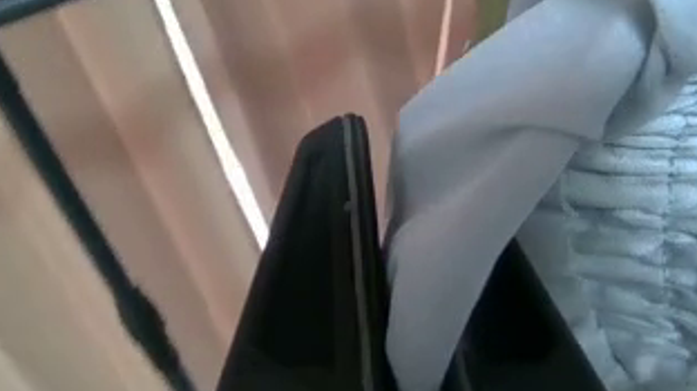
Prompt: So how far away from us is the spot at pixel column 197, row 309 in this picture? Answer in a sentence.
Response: From the lens, the spot at pixel column 197, row 309 is about 105.2 centimetres away.

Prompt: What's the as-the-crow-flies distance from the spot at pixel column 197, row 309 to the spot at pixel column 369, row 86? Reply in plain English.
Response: Straight-line distance, the spot at pixel column 197, row 309 to the spot at pixel column 369, row 86: 41.3 centimetres.

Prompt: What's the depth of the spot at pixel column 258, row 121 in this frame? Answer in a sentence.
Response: In camera coordinates, the spot at pixel column 258, row 121 has a depth of 90.0 centimetres.

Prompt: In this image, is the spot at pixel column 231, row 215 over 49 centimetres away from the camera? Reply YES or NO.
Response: YES

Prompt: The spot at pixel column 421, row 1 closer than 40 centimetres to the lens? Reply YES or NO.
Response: NO

